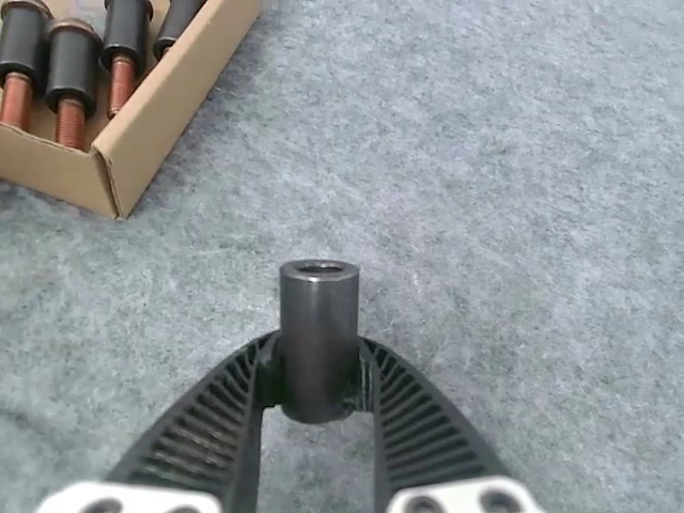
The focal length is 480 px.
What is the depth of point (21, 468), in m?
0.142
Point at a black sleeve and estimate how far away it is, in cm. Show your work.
Position in the image: (320, 322)
Endpoints: (282, 341), (359, 341)
Size in pixels = 359 - 282 = 77 px
True size: about 1.9 cm
Distance = focal length * true size / size in pixels = 480 * 1.9 / 77 = 11.8 cm
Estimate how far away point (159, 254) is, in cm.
18.3
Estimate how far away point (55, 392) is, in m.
0.154
